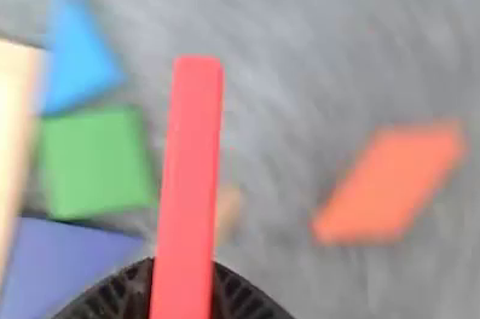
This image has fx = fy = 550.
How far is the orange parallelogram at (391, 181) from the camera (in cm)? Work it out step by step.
Real span ~ 6.4 cm
Edges: (344, 243), (437, 122)
Span in the image = sqrt((437 - 344)**2 + (243 - 122)**2) = 153 px
Depth = focal length * real span / span in the image = 550 * 6.4 / 153 = 23.0 cm
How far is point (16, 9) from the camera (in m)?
0.197
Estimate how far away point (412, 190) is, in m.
0.223
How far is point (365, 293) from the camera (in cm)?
22.8
